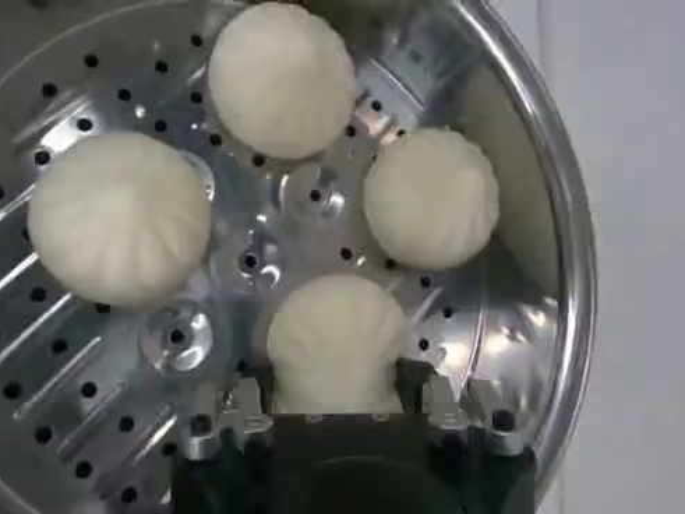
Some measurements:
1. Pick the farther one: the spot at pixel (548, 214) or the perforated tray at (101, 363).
spot at pixel (548, 214)
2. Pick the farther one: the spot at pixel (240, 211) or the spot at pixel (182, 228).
spot at pixel (240, 211)
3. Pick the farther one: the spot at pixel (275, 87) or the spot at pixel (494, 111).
spot at pixel (494, 111)
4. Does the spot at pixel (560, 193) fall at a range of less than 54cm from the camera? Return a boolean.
true
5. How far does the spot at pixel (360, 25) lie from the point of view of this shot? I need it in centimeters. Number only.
24.0
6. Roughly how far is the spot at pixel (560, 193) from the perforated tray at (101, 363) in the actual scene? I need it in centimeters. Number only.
22.9
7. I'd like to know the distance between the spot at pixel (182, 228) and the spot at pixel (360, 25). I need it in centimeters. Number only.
14.4
